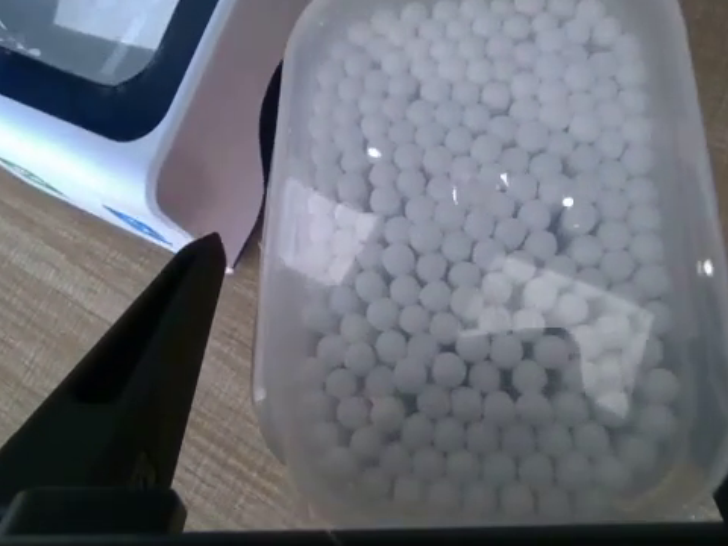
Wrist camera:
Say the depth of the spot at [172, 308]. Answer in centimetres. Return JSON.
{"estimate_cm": 9.5}
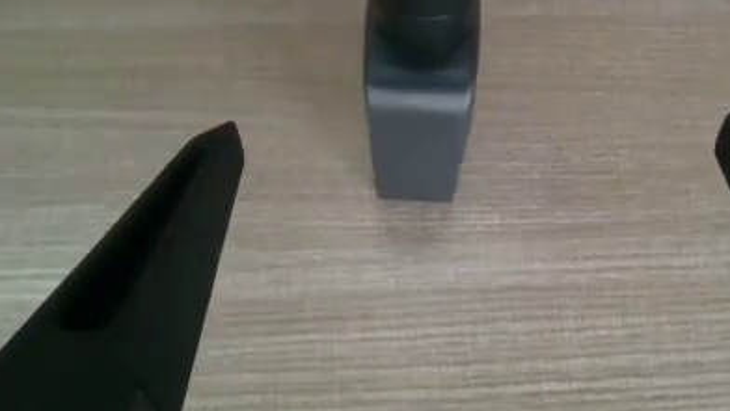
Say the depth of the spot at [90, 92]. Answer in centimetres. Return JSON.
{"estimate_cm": 29.4}
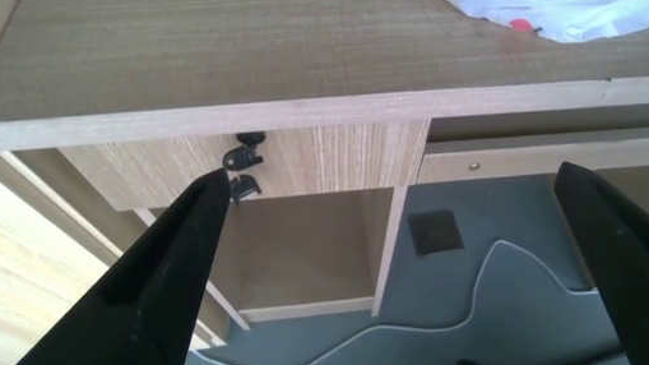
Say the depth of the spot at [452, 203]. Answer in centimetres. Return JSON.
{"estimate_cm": 108.6}
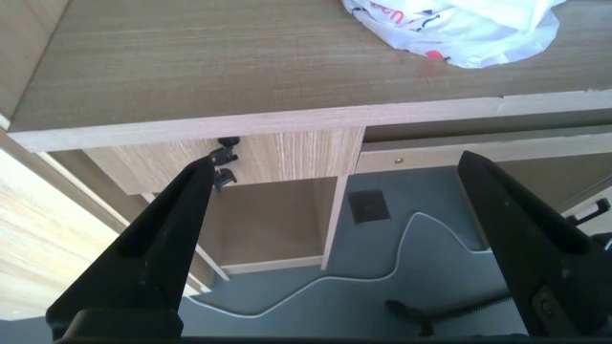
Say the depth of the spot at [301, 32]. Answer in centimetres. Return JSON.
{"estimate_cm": 32.3}
